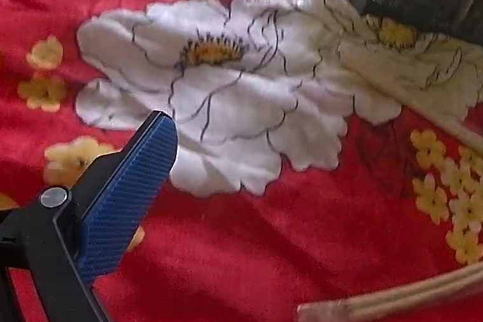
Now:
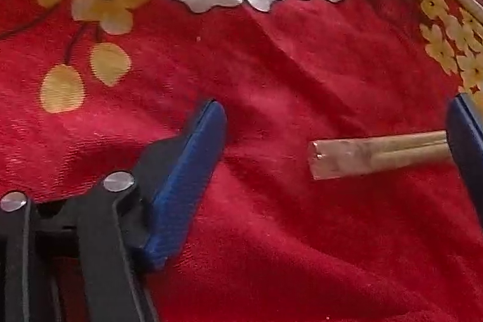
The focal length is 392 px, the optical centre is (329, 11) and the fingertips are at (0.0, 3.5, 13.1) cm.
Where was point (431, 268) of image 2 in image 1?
out of view
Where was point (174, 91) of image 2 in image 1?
[178, 265]
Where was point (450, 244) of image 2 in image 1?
out of view
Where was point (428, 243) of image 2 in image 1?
out of view
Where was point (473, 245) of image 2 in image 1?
out of view
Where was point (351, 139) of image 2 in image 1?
[333, 300]
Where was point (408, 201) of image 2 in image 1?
out of view
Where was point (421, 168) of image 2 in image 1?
[397, 317]
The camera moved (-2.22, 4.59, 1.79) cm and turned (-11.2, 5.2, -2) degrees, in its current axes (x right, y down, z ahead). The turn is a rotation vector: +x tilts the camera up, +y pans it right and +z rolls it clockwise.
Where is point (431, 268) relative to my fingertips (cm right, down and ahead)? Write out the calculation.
Same point in image 1: out of view, so can't triangulate
Estimated depth ~ 11.1 cm
Right of the camera ~ 3.6 cm
Down from the camera ~ 8.9 cm
Offset = (right, down, depth) - fingertips = (3.6, 8.9, 11.1) - (0.0, 3.5, 13.1) = (3.6, 5.4, -2.0) cm
Would closing now pinch that exact spot? no
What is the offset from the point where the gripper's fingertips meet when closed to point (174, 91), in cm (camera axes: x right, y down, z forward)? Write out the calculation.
Same point in image 1: (178, 265)
Lens distortion: too large to triangulate
Estimated depth ~ 11.1 cm
Right of the camera ~ -4.7 cm
Down from the camera ~ 2.4 cm
Offset = (right, down, depth) - fingertips = (-4.7, 2.4, 11.1) - (0.0, 3.5, 13.1) = (-4.7, -1.1, -2.0) cm
Would closing now pinch that exact spot? maybe
